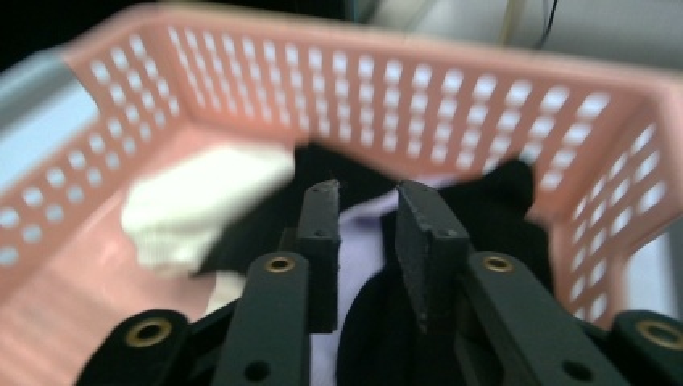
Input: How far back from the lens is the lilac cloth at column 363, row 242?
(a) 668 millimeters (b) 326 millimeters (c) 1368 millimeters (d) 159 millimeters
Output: d
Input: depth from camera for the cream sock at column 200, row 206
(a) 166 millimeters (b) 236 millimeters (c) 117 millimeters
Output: a
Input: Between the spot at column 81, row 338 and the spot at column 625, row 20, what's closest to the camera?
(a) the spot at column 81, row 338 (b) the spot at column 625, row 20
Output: a
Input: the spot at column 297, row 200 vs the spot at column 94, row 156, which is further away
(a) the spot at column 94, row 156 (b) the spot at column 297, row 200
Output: a
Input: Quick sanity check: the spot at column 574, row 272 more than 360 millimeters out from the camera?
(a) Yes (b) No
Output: b
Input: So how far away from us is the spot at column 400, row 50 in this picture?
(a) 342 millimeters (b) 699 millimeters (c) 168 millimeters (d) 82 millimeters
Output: c
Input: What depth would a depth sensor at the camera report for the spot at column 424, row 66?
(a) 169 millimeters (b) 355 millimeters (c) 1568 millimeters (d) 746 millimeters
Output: a
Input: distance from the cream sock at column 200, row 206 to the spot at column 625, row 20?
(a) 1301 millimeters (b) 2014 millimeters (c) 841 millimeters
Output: b
